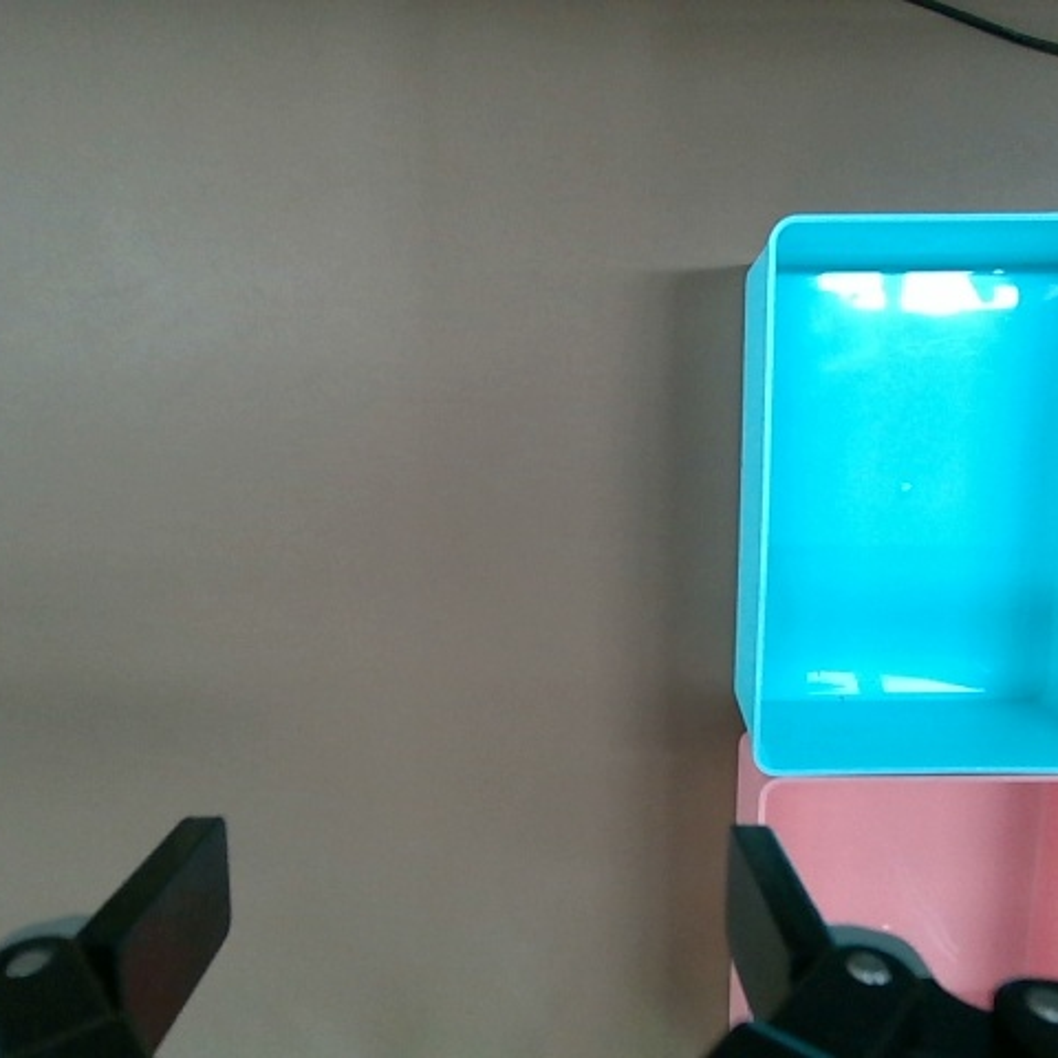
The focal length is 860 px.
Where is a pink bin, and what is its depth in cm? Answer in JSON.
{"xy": [1008, 876], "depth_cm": 61.9}
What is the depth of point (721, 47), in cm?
53.7
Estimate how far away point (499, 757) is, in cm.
61.1
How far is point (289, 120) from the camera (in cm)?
54.8
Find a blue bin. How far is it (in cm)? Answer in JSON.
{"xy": [968, 428], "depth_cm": 57.4}
